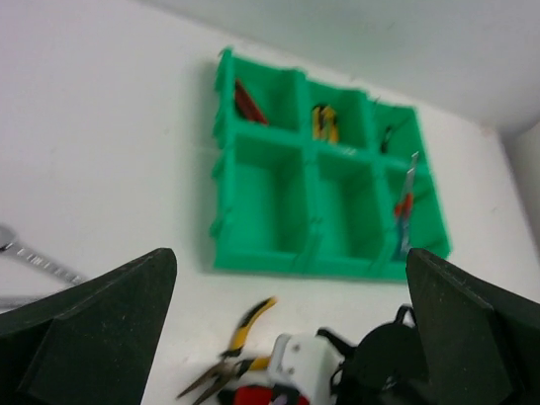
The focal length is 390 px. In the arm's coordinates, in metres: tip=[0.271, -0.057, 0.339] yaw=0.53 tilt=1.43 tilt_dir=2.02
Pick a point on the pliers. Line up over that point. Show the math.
Pliers: at (225, 371)
Where the gripper would land: (155, 370)
Error right in the image ≈ 0.074 m
Error up in the image ≈ 0.002 m
Image right, in the arm's axes = (cos(yaw), sin(yaw)) = (cos(0.53), sin(0.53)) = (0.863, 0.506)
Image up, in the arm's axes = (-sin(yaw), cos(yaw)) = (-0.506, 0.863)
Move = error right · image right + error up · image up = 0.074 · (0.863, 0.506) + 0.002 · (-0.506, 0.863) = (0.063, 0.039) m
Goal = tip + move = (0.271, -0.057) + (0.063, 0.039) = (0.334, -0.018) m
Distance to move = √(0.063² + 0.039²) = 0.074 m
Lined up to begin with (within 0.02 m)? 0.074 ≥ 0.02, so no
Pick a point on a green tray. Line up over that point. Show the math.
Green tray: at (306, 203)
Where the gripper would land: (155, 370)
Error right in the image ≈ 0.143 m
Error up in the image ≈ 0.205 m
Image right, in the arm's axes = (cos(yaw), sin(yaw)) = (cos(0.53), sin(0.53)) = (0.863, 0.506)
Image up, in the arm's axes = (-sin(yaw), cos(yaw)) = (-0.506, 0.863)
Move = error right · image right + error up · image up = 0.143 · (0.863, 0.506) + 0.205 · (-0.506, 0.863) = (0.020, 0.249) m
Goal = tip + move = (0.271, -0.057) + (0.020, 0.249) = (0.291, 0.192) m
Distance to move = √(0.020² + 0.249²) = 0.250 m
Lined up to begin with (within 0.02 m)? 0.250 ≥ 0.02, so no
